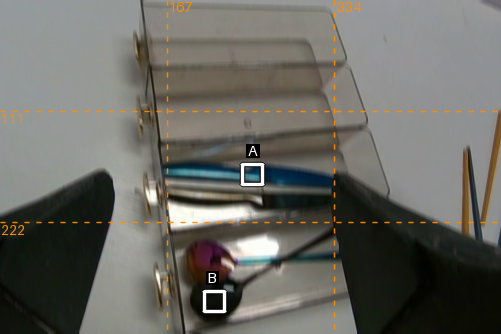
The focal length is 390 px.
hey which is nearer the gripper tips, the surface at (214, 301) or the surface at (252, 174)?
That's the surface at (214, 301).
